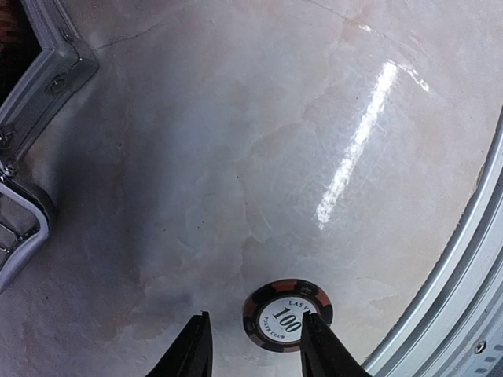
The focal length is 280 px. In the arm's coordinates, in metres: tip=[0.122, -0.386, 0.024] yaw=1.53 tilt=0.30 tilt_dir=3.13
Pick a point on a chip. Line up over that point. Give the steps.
Chip: at (275, 308)
Spot straight below the gripper: (255, 300)
Gap right in the picture ≈ 0.008 m
Gap up in the picture ≈ -0.005 m
Picture right, in the arm's axes = (cos(yaw), sin(yaw)) = (cos(1.53), sin(1.53)) = (0.041, 0.999)
Picture up, in the arm's axes = (-sin(yaw), cos(yaw)) = (-0.999, 0.041)
Move = gap right × picture right + gap up × picture up = 0.008 × (0.041, 0.999) + (-0.005) × (-0.999, 0.041) = (0.005, 0.008) m
Goal = tip + move = (0.122, -0.386) + (0.005, 0.008) = (0.127, -0.378) m
Distance to move = √(0.005² + 0.008²) = 0.009 m
Lined up before moving (within 0.02 m)? 0.009 < 0.02, so yes
